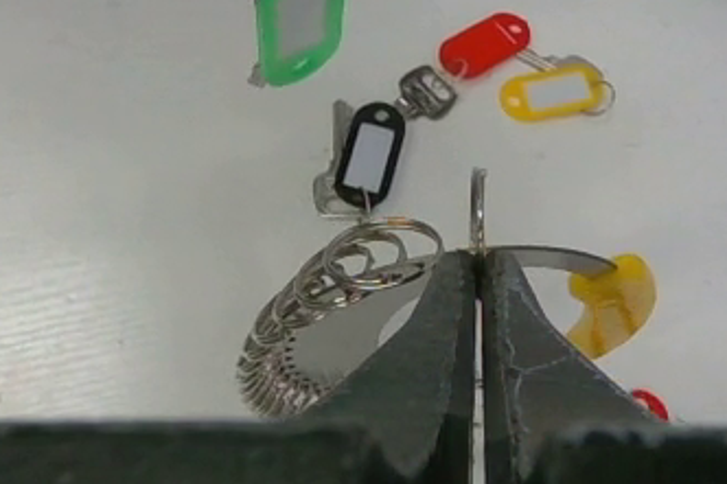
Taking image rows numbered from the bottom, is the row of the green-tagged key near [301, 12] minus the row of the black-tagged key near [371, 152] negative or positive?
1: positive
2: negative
1
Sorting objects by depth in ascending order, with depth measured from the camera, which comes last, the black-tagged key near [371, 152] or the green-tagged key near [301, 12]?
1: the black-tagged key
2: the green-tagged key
1
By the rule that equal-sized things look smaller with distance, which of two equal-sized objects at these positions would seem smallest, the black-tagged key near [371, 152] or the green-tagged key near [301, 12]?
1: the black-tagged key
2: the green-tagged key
1
